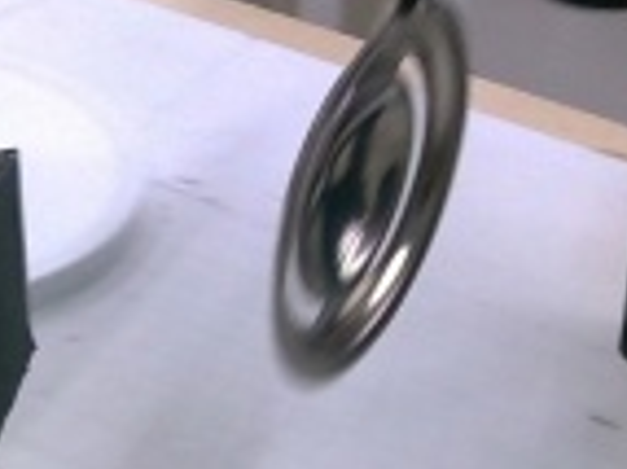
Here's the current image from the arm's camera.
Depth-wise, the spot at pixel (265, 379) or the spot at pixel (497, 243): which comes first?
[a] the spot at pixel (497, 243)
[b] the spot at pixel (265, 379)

[b]

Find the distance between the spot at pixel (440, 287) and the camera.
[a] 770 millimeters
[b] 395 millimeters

[b]

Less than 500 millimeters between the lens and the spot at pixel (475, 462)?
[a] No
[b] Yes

[b]

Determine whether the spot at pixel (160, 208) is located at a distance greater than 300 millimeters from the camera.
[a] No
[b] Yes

[b]

